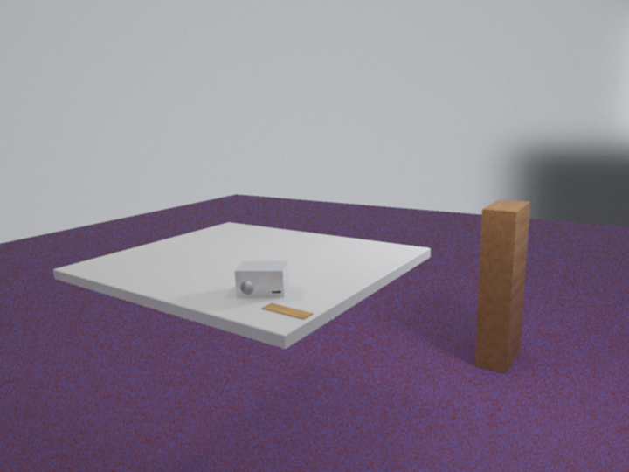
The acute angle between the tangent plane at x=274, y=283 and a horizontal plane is 90 degrees.
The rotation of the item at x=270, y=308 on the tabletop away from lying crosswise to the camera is 35 degrees.
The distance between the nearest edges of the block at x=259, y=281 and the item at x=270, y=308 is 4.0 centimetres.
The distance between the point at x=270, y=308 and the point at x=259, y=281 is 8.8 centimetres.
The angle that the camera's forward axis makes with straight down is 76 degrees.
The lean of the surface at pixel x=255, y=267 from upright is 89 degrees.
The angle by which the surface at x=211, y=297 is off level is 0 degrees.
